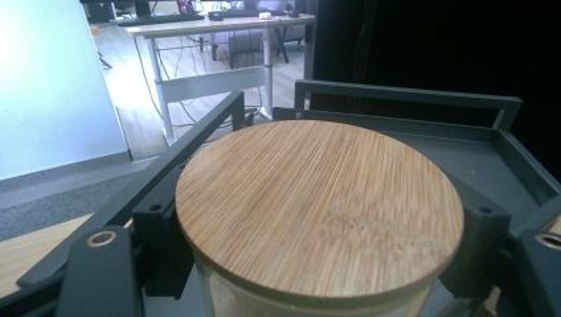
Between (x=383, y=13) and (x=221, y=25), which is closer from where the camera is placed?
(x=383, y=13)

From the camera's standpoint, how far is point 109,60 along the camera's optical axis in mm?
3644

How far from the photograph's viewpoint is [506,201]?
225 millimetres

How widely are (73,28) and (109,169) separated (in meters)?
0.73

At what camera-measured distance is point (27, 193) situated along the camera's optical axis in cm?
140.6

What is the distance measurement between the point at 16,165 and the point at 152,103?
1.17 meters

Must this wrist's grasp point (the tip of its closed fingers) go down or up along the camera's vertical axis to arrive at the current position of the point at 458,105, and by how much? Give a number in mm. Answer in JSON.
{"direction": "up", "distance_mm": 63}

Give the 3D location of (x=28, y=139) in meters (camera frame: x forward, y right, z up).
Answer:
(1.411, -1.249, 0.099)

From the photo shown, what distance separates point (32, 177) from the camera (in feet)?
4.77

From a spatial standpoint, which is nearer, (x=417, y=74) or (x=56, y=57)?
(x=417, y=74)

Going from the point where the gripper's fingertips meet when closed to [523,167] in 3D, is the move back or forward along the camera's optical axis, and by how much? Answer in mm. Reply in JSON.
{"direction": "forward", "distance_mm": 134}

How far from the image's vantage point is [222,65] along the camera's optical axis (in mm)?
2978

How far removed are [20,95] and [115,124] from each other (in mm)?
428

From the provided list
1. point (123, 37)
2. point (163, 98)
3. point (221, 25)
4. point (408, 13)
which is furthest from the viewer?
point (123, 37)

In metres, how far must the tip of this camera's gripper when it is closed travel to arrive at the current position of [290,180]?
0.03

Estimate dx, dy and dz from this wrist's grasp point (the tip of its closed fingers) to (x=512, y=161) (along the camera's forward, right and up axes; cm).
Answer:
(14.9, 20.4, 0.5)

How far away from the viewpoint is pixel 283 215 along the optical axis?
68 millimetres

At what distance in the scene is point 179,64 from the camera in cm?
276.2

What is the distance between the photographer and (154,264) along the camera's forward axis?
2.96 inches

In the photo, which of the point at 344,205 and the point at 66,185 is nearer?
the point at 344,205

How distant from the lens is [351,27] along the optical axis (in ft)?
4.08

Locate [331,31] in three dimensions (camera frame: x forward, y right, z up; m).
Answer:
(1.249, 0.222, 0.560)

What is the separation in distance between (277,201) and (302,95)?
0.880 ft

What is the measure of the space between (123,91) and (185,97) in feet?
4.10

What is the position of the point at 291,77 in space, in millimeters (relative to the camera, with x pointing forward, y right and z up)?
(2875, 112, 822)

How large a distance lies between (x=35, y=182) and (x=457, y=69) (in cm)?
197.9

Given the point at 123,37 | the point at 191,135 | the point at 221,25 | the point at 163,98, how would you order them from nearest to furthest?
the point at 191,135 → the point at 221,25 → the point at 163,98 → the point at 123,37
